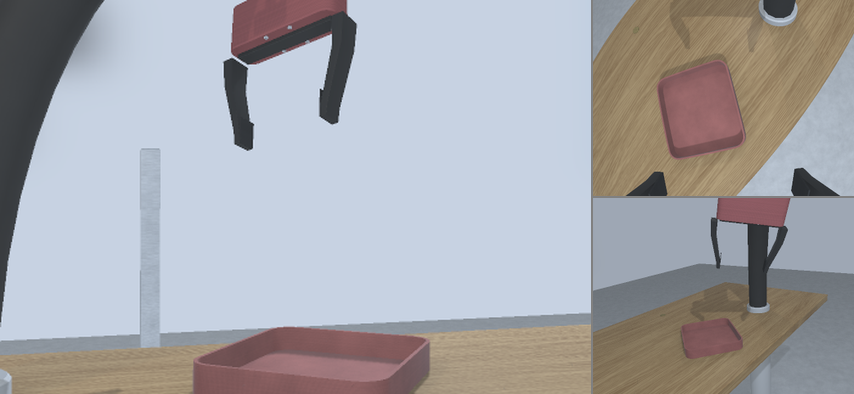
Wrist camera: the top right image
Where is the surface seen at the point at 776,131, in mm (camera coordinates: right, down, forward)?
(107, 66, 355)

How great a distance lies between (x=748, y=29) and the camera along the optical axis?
0.401 m

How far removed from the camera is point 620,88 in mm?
452

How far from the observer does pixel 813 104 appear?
3.527 ft

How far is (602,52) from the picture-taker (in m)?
0.492

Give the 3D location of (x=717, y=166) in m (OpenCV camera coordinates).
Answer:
(-0.012, 0.142, 0.368)

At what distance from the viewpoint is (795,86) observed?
36.1 centimetres

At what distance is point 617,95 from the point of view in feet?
1.478

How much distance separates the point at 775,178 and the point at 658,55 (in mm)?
993

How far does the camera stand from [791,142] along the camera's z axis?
3.507ft

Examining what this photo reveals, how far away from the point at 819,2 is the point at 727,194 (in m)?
0.500

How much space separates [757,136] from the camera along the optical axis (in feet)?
1.186

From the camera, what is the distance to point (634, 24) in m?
0.478

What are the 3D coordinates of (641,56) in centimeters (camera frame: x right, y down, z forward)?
(-21.6, -11.3, 45.1)
